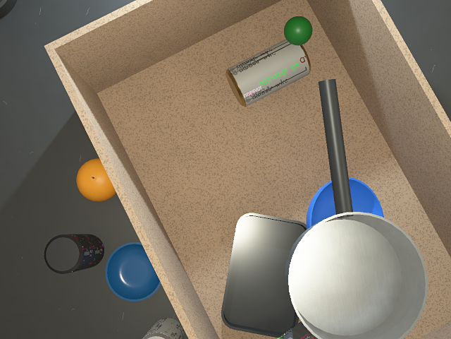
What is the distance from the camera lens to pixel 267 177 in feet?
2.870

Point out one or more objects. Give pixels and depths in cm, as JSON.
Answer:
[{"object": "can", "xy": [268, 72], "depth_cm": 82.8}, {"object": "tray", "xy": [260, 275], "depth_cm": 85.4}]

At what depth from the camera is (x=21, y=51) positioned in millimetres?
906

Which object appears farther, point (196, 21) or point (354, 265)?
point (196, 21)

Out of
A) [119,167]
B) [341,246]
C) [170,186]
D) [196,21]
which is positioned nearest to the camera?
[119,167]

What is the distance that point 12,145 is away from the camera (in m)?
0.888

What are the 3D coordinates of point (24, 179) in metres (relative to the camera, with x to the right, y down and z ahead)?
(-0.326, 0.017, 0.881)

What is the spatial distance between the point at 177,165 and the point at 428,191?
0.389 m

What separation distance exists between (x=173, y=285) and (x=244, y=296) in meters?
0.225

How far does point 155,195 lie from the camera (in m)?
0.873

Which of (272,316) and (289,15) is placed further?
(289,15)

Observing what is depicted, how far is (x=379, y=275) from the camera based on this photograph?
75.6 centimetres

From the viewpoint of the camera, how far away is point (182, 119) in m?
0.887

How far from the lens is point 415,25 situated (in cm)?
90.4

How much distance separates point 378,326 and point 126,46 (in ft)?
1.721

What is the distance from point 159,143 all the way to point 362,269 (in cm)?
37.1

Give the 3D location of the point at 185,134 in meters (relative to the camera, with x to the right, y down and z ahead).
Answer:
(-0.065, -0.057, 0.884)

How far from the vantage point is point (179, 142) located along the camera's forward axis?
0.883m
